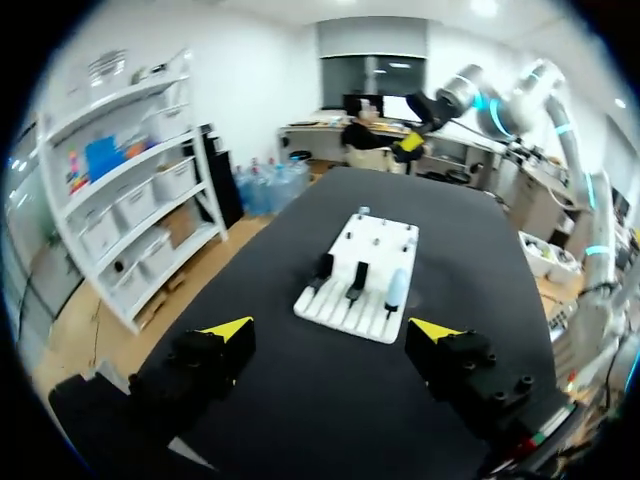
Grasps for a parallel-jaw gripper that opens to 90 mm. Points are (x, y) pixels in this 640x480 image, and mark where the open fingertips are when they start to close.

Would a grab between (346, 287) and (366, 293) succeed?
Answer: Yes

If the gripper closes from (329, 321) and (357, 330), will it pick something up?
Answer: No

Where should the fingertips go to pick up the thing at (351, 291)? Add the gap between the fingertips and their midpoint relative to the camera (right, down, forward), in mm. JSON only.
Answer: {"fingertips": [[344, 286], [369, 293]], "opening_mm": 40, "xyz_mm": [42, 71, 322]}

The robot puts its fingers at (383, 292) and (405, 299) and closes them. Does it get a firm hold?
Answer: Yes

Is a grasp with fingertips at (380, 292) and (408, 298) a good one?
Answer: Yes

